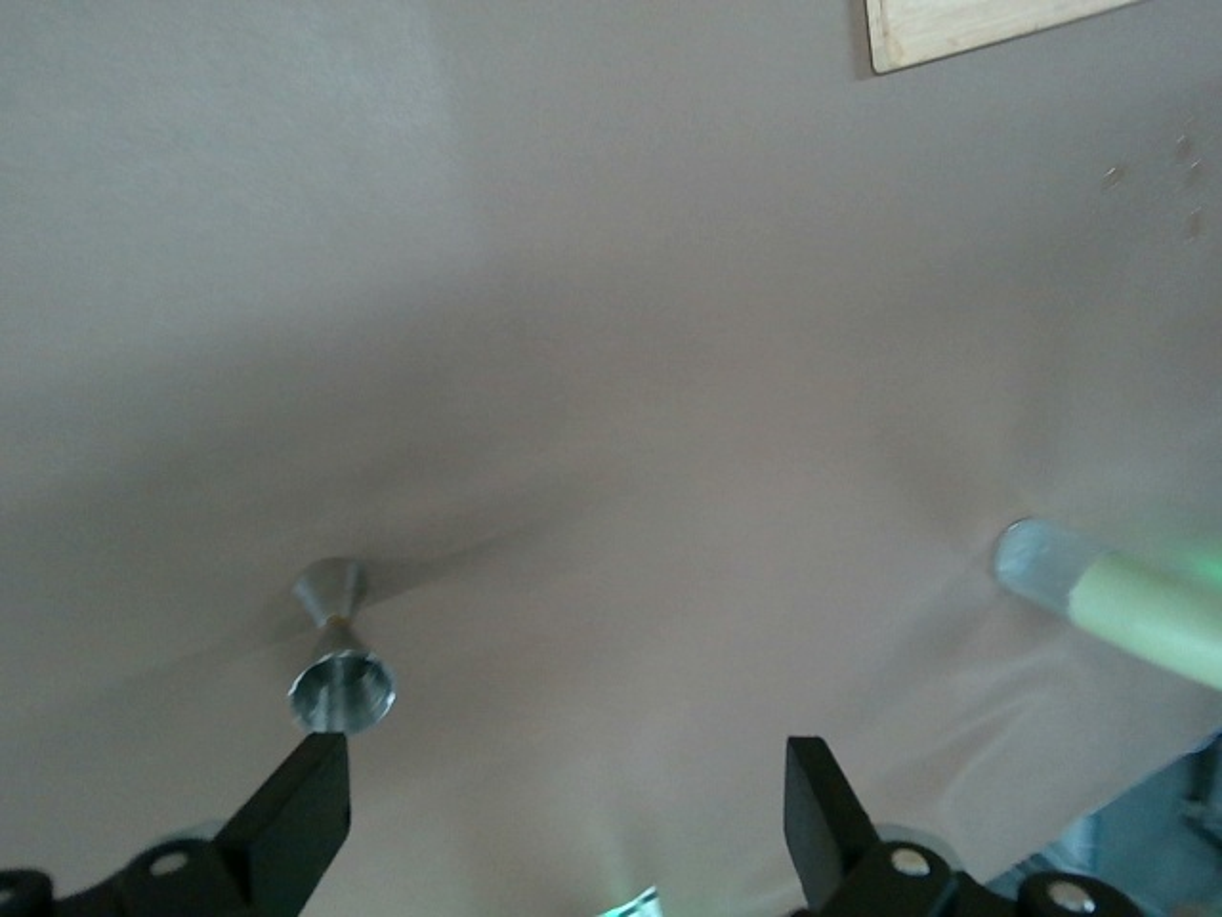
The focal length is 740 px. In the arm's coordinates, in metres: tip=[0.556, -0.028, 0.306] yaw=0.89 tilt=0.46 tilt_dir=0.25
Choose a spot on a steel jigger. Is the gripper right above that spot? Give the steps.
Steel jigger: pixel (340, 660)
Where the gripper would land: (400, 402)
Gap right in the image ≈ -0.053 m
Gap up in the image ≈ -0.095 m
Image right, in the arm's axes = (cos(yaw), sin(yaw)) = (cos(0.89), sin(0.89)) = (0.629, 0.777)
Image up, in the arm's axes = (-sin(yaw), cos(yaw)) = (-0.777, 0.629)
Move = gap right × image right + gap up × image up = -0.053 × (0.629, 0.777) + (-0.095) × (-0.777, 0.629) = (0.040, -0.101) m
New position = tip + move = (0.556, -0.028) + (0.040, -0.101) = (0.596, -0.129) m
Distance to move = √(0.040² + (-0.101)²) = 0.109 m
Lined up (within 0.02 m)? 0.109 ≥ 0.02, so no
